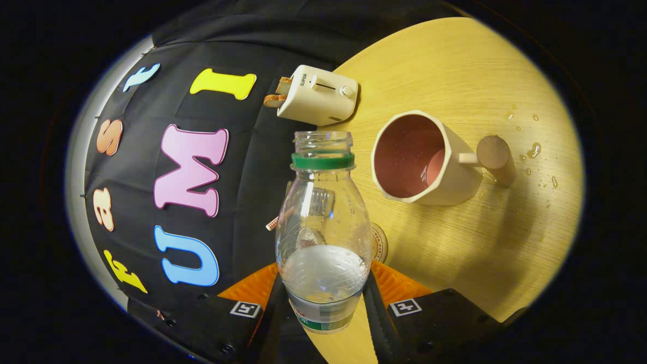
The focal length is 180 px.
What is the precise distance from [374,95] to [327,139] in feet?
1.189

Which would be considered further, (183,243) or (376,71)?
(183,243)

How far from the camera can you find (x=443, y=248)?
15.7 centimetres

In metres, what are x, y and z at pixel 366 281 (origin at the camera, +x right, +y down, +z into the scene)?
(0.027, 0.073, 0.096)

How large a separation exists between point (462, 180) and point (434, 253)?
12.0 centimetres

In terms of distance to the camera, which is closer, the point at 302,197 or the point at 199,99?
the point at 302,197

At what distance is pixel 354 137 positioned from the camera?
0.410m

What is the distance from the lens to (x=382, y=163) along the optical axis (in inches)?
6.40

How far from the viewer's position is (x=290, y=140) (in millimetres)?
673

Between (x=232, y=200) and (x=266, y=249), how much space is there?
25.5cm

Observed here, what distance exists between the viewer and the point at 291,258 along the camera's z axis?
0.085 m

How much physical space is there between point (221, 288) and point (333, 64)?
1435 mm

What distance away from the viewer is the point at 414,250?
0.638 ft

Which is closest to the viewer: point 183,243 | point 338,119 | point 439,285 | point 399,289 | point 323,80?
point 399,289

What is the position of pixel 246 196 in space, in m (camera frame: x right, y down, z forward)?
(-0.284, 0.058, 0.609)

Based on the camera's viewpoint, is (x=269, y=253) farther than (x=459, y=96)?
Yes

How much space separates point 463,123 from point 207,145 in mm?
737

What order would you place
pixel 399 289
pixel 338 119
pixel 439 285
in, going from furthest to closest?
pixel 338 119, pixel 439 285, pixel 399 289

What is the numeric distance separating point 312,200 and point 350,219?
0.022 metres

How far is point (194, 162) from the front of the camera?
1.770ft

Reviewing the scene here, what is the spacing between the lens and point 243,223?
0.604 metres

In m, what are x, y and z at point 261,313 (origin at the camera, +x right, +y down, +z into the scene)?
(-0.030, 0.071, 0.058)

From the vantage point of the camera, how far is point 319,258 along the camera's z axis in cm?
8.1
